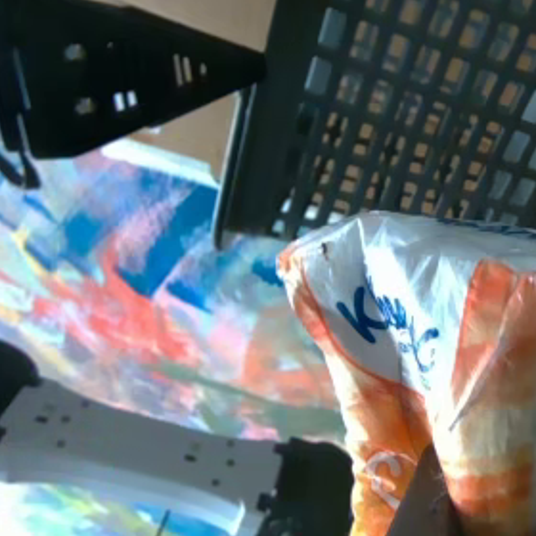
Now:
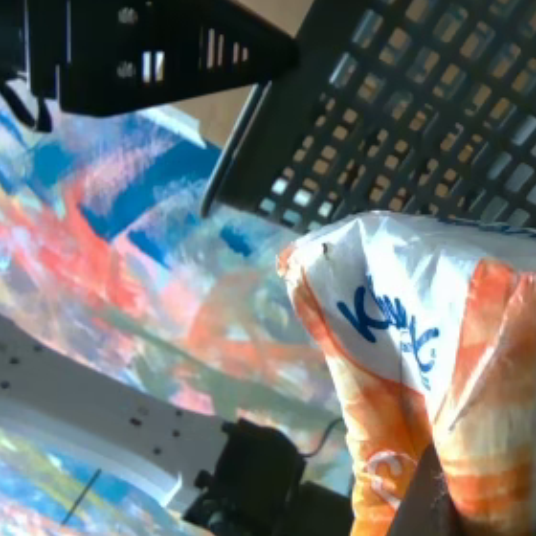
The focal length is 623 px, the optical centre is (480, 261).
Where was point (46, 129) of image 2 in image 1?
[34, 183]
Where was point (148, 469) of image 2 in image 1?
[210, 502]
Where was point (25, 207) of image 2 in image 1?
[67, 280]
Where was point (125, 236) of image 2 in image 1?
[164, 289]
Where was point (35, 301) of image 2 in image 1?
[95, 368]
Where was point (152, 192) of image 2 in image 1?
[179, 242]
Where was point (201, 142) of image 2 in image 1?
[215, 184]
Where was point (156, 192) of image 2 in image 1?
[183, 241]
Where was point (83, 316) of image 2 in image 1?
[141, 374]
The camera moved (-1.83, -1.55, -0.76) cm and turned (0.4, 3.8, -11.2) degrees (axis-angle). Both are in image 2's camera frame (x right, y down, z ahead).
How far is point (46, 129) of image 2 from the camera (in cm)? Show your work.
Same point in image 1: (34, 183)
Lens distortion: too large to triangulate
Depth ≈ 29.8 cm
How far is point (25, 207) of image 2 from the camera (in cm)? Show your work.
Same point in image 1: (67, 280)
Lens distortion: too large to triangulate
Depth ≈ 100.8 cm
